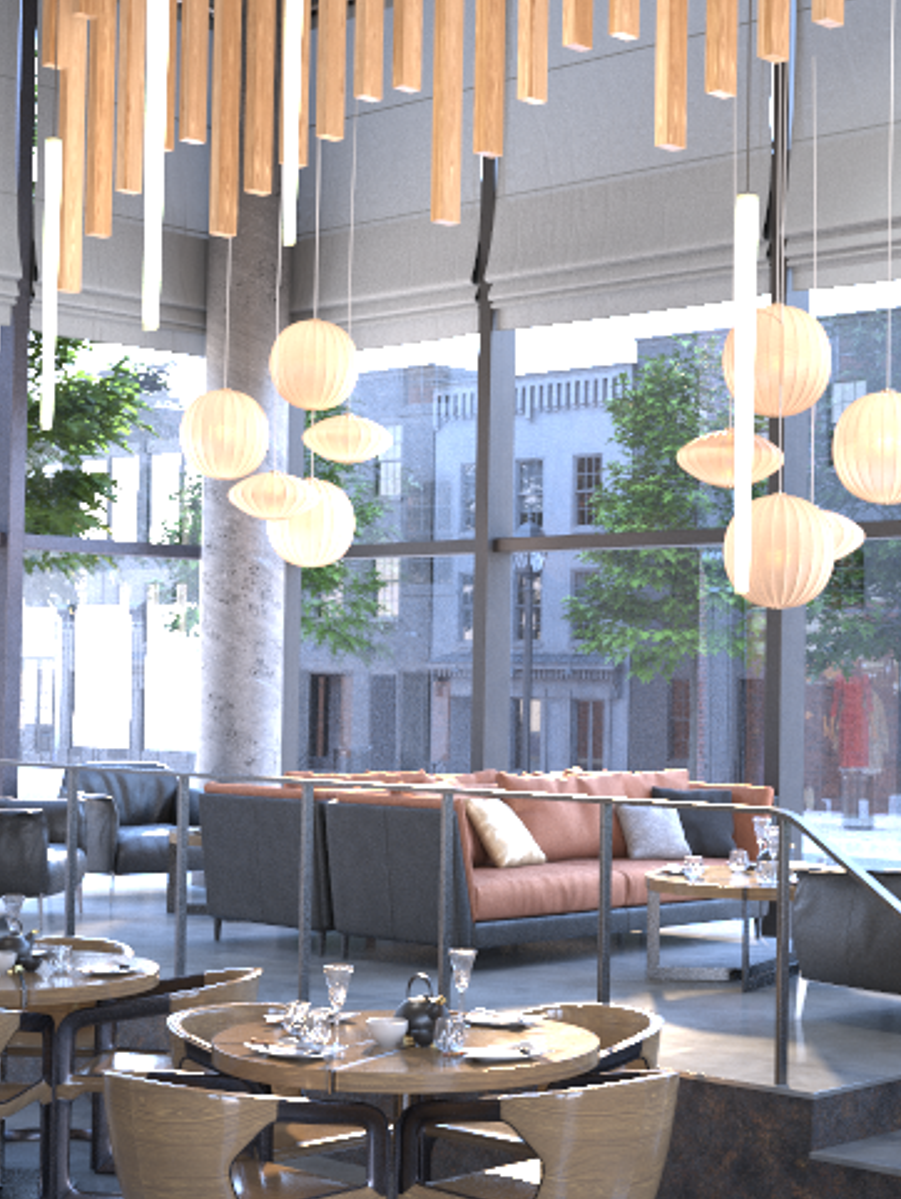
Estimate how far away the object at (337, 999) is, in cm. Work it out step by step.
Edge pixels: (350, 962), (337, 1043)
Physical size ≈ 22.6 cm
Size in pixels = √((350 - 337)² + (1043 - 962)²) = 82 px
Focal length ≈ 2210 px
Distance from the camera = focal length · physical size / size in pixels = 2210 · 22.6 / 82 = 609.1 cm
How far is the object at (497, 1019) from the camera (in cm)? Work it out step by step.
Edge pixels: (455, 1018), (553, 1021)
Physical size ≈ 29.4 cm
Size in pixels = √((553 - 455)² + (1021 - 1018)²) = 98 px
Distance from the camera = focal length · physical size / size in pixels = 2210 · 29.4 / 98 = 663.0 cm
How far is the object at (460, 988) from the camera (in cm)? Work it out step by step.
Edge pixels: (461, 947), (461, 1021)
Physical size ≈ 21.8 cm
Size in pixels = 1021 - 947 = 74 px
Distance from the camera = focal length · physical size / size in pixels = 2210 · 21.8 / 74 = 651.1 cm
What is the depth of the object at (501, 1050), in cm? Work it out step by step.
Edge pixels: (462, 1058), (543, 1049)
Physical size ≈ 22.1 cm
Size in pixels = √((543 - 462)² + (1058 - 1049)²) = 81 px
Distance from the camera = focal length · physical size / size in pixels = 2210 · 22.1 / 81 = 603.0 cm
